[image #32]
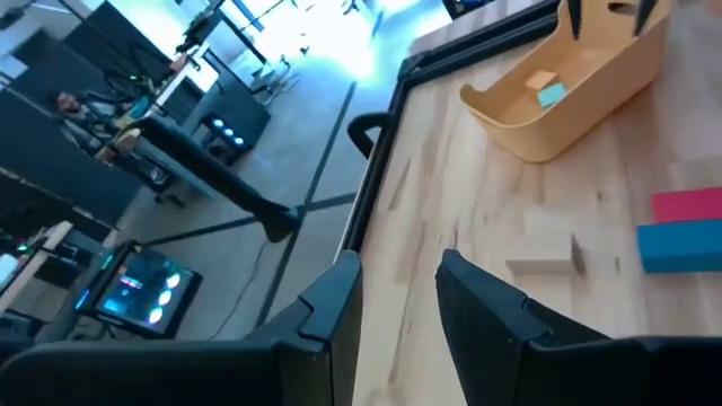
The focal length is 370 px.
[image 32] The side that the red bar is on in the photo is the right.
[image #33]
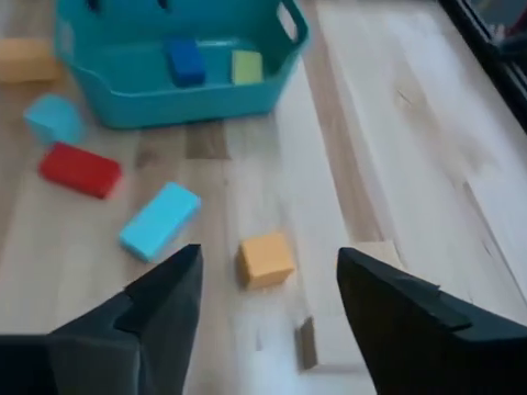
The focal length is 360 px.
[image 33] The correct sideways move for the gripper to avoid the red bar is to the right.
